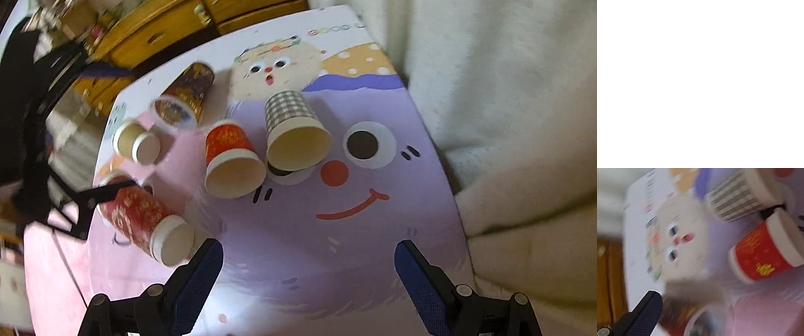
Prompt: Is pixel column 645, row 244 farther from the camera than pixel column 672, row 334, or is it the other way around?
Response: Pixel column 645, row 244 is more distant.

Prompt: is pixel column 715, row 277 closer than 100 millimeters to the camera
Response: No

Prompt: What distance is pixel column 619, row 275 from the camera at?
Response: It's 832 millimeters away.

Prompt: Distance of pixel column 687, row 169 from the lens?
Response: Pixel column 687, row 169 sits about 377 millimeters away.

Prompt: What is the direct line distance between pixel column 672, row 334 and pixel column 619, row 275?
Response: Around 653 millimeters.

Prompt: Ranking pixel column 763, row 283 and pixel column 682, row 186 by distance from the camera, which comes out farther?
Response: My answer is pixel column 682, row 186.

